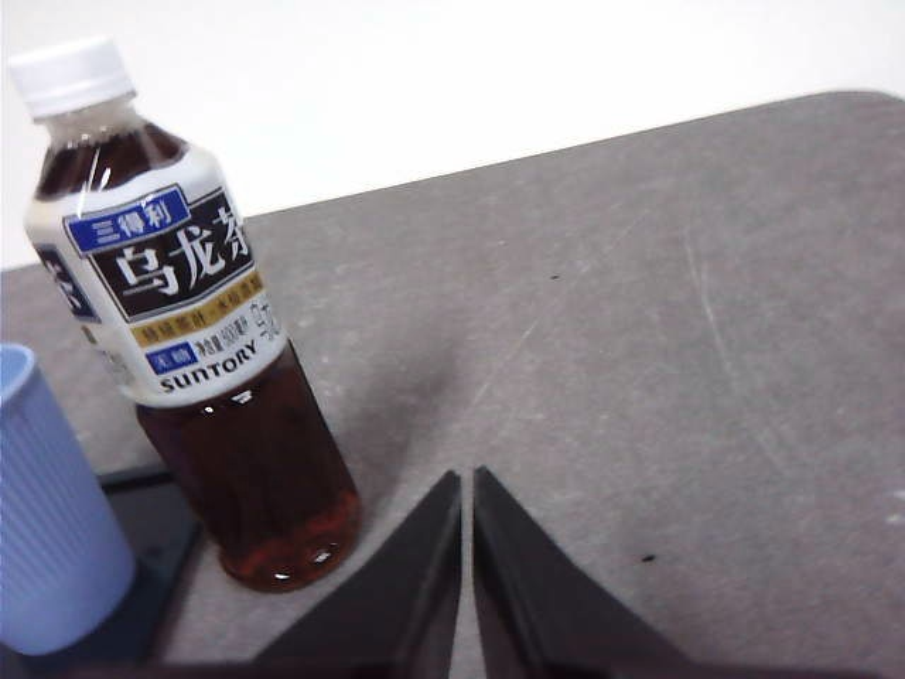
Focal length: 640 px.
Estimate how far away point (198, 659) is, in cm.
24.6
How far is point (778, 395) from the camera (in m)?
0.30
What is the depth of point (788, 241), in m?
0.43
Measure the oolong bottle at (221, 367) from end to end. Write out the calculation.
True span ~ 21.0 cm
Opposite edges: (33, 53), (338, 562)
Span in the image = sqrt((338 - 33)**2 + (562 - 53)**2) = 593 px
